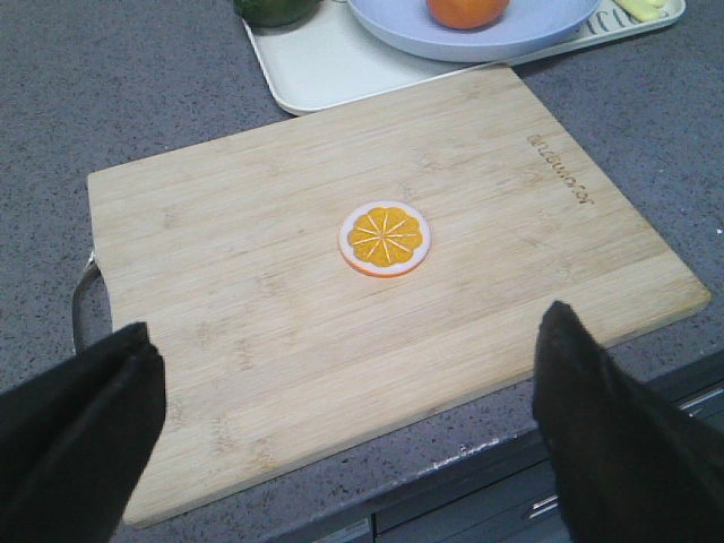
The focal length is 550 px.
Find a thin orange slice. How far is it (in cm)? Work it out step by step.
Location: (382, 234)
Endpoints: (339, 238), (430, 238)
Apparent size = 430 − 339 = 91 px
Physical size ≈ 5.6 cm
Distance = focal length × physical size ÷ apparent size = 550 × 5.6 ÷ 91 = 33.8 cm
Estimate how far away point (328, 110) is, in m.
0.424
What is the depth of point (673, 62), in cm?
45.2
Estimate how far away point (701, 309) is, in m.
0.321
